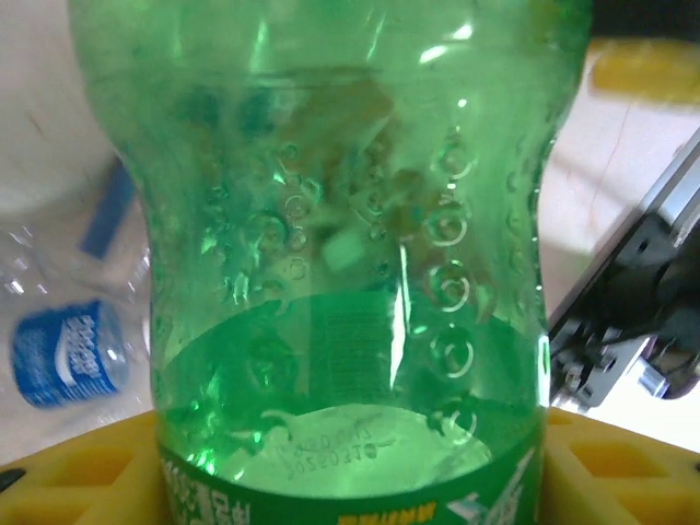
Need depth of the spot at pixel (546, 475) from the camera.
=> Around 2.6 in.
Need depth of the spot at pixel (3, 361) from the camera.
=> Around 9.6 in.
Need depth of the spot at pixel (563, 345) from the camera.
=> Around 14.5 in.
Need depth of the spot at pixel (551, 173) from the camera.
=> Around 16.0 in.
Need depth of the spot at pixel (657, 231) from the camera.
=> Around 16.2 in.
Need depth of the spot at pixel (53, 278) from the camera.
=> Around 10.9 in.
